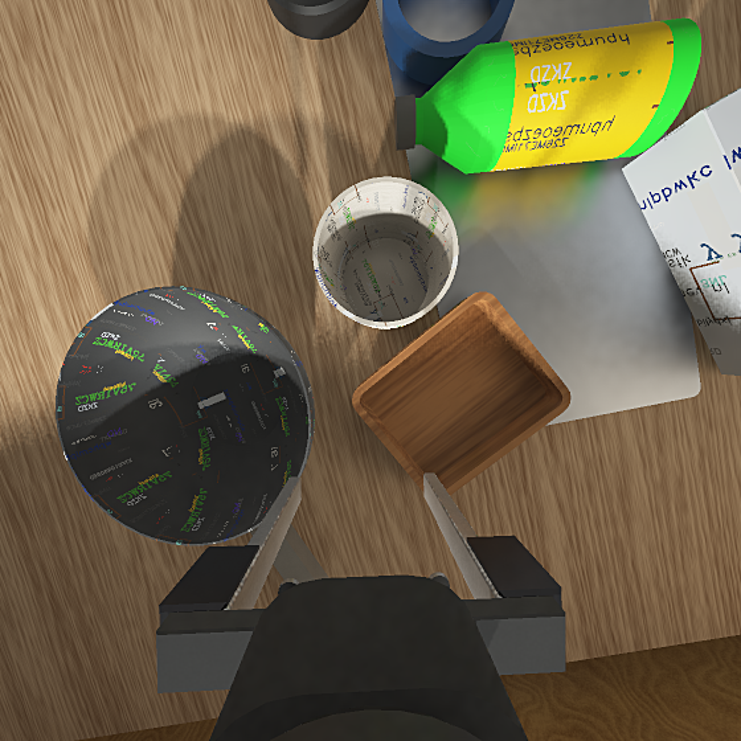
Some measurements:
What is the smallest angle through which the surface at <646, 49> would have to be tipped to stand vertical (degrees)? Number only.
87
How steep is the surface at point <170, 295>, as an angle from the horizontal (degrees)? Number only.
81
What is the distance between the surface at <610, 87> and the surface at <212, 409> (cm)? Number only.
37
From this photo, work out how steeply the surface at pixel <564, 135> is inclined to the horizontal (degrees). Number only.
61
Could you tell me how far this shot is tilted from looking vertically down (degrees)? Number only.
6
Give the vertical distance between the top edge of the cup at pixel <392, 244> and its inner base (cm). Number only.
8
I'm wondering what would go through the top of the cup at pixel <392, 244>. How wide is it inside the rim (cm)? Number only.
8
